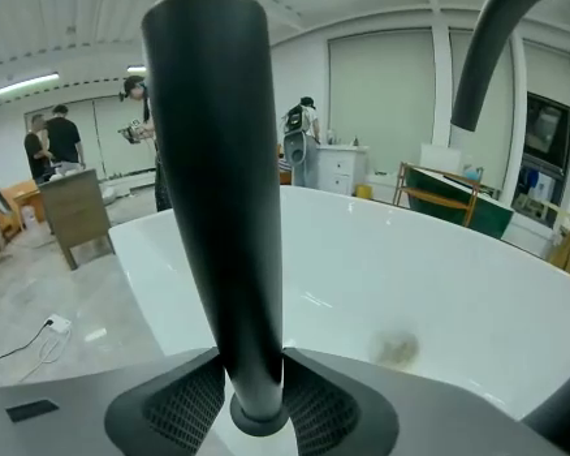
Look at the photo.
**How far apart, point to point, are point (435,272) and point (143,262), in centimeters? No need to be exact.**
78 cm.

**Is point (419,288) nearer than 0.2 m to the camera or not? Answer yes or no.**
No.

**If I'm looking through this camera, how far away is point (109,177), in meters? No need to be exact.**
3.55 m.

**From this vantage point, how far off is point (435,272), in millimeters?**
514 mm.

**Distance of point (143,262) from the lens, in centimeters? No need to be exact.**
37 cm.

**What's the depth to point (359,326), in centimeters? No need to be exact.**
64 cm.

